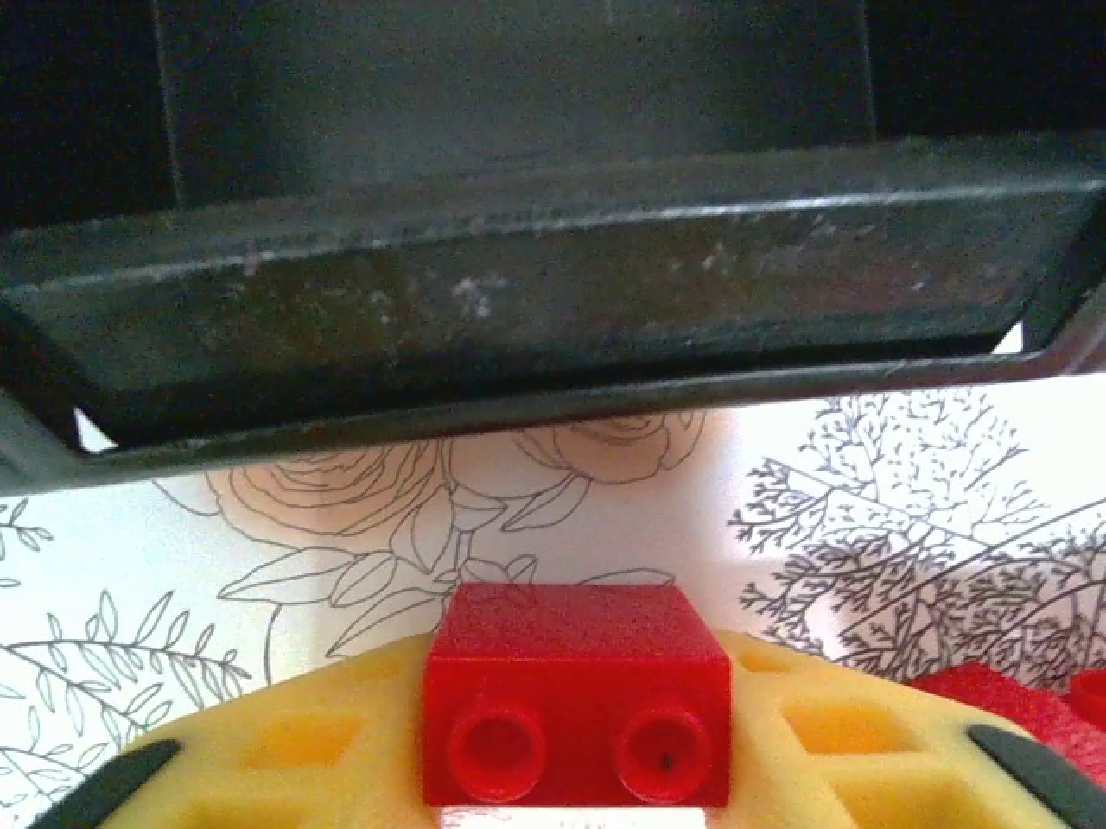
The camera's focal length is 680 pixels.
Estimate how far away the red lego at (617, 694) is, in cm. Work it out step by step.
Real size ≈ 3.2 cm
Endpoints: (422, 694), (731, 694)
Apparent size = 731 - 422 = 309 px
Depth = focal length * real size / apparent size = 680 * 3.2 / 309 = 7.0 cm
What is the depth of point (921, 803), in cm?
5.9
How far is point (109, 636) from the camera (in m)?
0.10
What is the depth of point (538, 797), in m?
0.07
